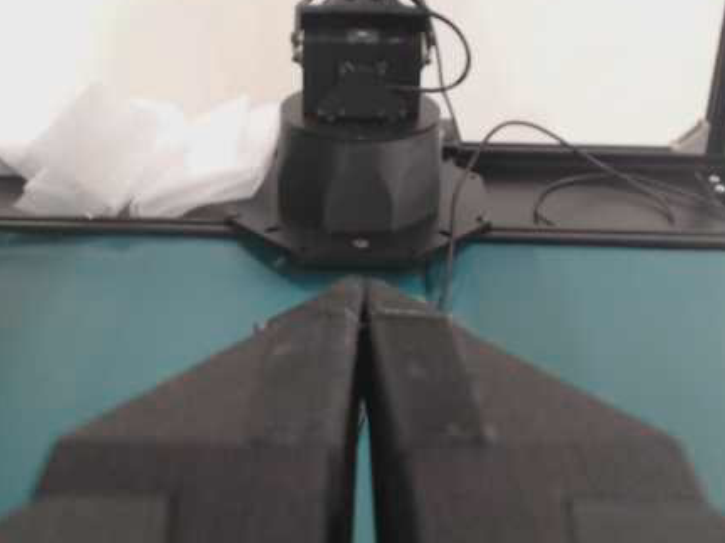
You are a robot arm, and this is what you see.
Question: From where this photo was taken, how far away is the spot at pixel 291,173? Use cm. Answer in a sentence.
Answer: From the lens, the spot at pixel 291,173 is about 68.7 centimetres away.

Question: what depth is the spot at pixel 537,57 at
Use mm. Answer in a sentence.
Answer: From the lens, the spot at pixel 537,57 is about 1111 millimetres away.

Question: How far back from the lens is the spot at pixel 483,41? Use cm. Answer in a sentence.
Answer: The spot at pixel 483,41 lies at roughly 110.5 centimetres from the camera.

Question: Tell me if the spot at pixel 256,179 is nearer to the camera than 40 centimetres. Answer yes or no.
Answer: No.

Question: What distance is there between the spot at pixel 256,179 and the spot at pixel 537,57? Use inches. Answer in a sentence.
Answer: Going straight from the spot at pixel 256,179 to the spot at pixel 537,57 covers 18.1 inches.

